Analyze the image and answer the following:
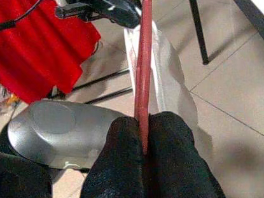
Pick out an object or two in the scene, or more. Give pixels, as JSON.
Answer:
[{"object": "red bar", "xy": [144, 43]}]

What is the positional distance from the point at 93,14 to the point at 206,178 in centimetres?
29.6

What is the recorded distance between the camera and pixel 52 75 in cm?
107.9

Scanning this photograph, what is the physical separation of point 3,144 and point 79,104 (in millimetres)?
110

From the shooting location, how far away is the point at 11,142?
11.95 inches

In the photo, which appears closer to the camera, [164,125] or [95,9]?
[164,125]

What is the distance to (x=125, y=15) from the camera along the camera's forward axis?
11.70 inches

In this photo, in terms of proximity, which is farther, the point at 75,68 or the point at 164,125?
the point at 75,68

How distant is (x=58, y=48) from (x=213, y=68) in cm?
67.0

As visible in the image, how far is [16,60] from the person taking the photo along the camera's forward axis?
1.03m

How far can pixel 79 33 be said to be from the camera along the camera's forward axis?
1.07 m

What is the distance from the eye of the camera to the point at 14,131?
309mm

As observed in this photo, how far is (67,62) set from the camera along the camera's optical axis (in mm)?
1083

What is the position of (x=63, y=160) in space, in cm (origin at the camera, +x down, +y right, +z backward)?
(7.8, -8.7, -32.0)

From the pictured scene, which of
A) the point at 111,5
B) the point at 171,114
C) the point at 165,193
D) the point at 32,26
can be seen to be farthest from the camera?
the point at 32,26

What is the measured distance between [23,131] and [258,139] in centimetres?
79.9

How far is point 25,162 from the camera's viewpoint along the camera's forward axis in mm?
266

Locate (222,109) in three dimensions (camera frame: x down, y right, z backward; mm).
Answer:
(39, 346, -995)
